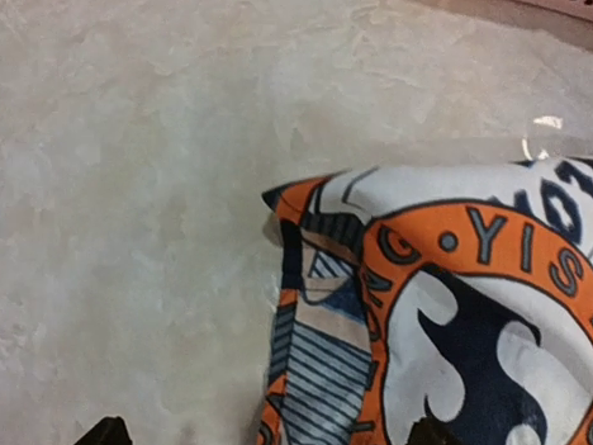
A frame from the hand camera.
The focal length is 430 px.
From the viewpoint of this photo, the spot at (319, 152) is 23.6 cm away.
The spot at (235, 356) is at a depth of 20.6 cm.
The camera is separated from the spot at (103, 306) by 21.2 cm.
